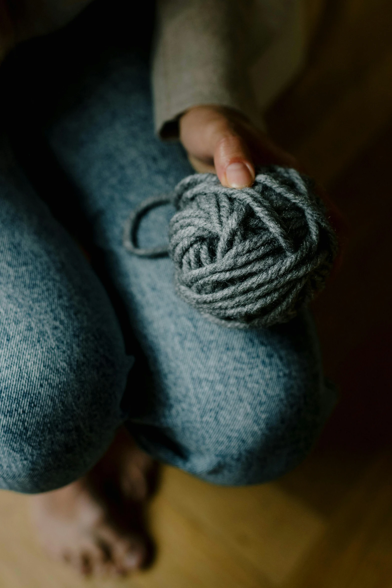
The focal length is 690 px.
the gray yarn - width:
9 cm
